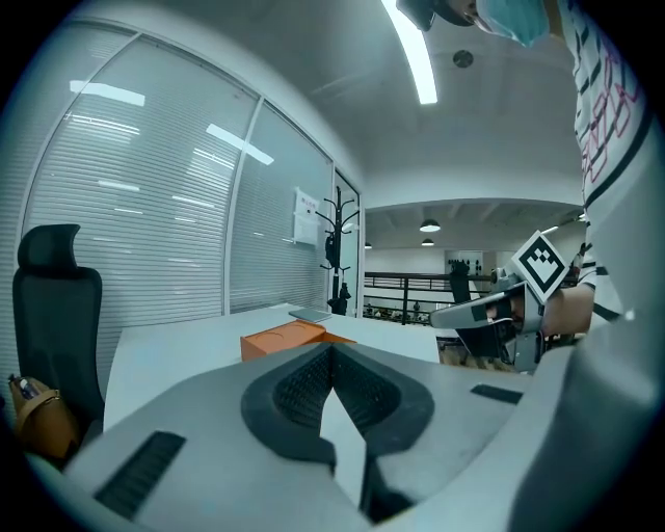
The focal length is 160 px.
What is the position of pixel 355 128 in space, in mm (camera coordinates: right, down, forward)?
(451, -2466, 2246)

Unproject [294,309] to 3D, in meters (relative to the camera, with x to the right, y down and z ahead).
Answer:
(-0.243, 0.285, 1.038)

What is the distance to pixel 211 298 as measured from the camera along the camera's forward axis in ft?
2.394

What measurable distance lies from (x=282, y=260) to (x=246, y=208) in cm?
45.7

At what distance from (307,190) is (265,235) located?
646mm

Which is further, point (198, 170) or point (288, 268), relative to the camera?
point (288, 268)

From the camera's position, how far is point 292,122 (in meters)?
1.134

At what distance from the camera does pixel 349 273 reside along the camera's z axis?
231.7cm

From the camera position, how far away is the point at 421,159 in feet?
7.010

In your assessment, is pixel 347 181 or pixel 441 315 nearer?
pixel 441 315

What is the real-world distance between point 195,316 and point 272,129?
1.431 meters

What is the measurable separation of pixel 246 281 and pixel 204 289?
10.84 inches

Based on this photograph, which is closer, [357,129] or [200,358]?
[200,358]

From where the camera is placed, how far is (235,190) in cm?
81.0

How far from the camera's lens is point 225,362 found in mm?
379

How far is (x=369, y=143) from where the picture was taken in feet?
8.712

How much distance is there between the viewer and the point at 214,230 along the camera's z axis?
740mm

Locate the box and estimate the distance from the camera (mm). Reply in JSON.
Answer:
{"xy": [287, 338], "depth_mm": 455}
